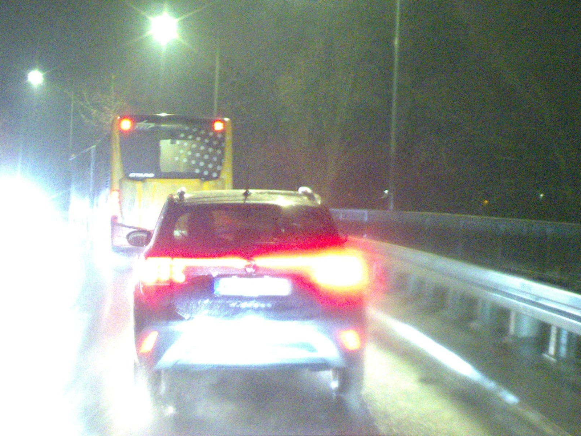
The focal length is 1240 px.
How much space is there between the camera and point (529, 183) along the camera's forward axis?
102 feet

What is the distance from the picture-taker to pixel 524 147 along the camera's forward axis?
33.5m

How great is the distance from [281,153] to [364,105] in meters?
31.6

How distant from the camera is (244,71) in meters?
45.1

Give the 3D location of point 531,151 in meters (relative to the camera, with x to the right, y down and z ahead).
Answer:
(6.54, -1.80, 33.70)

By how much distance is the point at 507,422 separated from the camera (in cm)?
824

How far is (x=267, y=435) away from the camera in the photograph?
7935mm

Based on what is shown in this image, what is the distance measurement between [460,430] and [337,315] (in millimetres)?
1108

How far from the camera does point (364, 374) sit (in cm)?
829

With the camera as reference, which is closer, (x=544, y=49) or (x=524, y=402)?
(x=524, y=402)

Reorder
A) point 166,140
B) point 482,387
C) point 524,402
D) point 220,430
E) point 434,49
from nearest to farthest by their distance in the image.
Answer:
point 220,430, point 524,402, point 482,387, point 166,140, point 434,49

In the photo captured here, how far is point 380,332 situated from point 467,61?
1422 inches

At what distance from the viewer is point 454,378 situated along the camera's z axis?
10.1 metres

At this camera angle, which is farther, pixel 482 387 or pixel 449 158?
pixel 449 158

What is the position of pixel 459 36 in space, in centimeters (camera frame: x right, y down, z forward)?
(557, -593, 4092)

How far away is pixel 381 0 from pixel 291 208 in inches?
1231

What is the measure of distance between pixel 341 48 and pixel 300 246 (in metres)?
30.7

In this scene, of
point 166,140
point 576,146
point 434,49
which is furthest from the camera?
point 434,49

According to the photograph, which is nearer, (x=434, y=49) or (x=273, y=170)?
(x=273, y=170)

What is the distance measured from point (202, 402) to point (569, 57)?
86.5 ft

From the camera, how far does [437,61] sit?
43538mm

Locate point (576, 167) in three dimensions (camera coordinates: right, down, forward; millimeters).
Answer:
(8046, -1405, 34918)

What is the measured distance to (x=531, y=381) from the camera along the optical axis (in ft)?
31.4
